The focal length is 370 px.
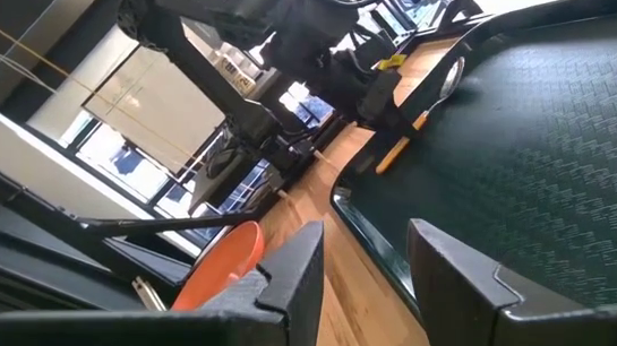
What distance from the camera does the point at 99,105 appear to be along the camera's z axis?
325.0 centimetres

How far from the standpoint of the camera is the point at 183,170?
3.51 metres

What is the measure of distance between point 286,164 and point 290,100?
1.441ft

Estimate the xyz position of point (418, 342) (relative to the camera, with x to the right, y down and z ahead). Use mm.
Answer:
(84, 129, 273)

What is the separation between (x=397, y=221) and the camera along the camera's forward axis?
39.3 centimetres

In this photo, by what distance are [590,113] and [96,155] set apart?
3.75m

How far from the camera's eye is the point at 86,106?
127.83 inches

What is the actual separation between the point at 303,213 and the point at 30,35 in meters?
3.50

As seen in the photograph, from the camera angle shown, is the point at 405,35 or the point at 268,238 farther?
the point at 405,35

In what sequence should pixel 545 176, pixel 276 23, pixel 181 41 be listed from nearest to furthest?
pixel 545 176, pixel 276 23, pixel 181 41

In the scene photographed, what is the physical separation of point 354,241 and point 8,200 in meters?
0.60

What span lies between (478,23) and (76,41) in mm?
3479

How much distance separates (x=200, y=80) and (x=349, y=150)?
285mm

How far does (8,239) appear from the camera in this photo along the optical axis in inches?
77.47

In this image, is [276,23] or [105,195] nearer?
[276,23]

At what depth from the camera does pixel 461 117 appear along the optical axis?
0.43m

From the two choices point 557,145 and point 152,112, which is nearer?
point 557,145

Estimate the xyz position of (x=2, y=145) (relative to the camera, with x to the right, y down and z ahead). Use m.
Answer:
(-2.423, -0.221, 3.074)

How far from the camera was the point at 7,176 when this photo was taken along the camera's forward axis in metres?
0.66

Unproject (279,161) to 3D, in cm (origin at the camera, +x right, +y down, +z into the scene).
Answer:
(-5.8, -2.4, 74.9)

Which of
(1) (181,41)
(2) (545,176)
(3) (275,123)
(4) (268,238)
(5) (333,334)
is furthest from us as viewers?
(3) (275,123)

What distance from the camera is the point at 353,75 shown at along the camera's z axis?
0.43m

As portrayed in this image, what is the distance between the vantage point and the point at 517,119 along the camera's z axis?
34.8 centimetres
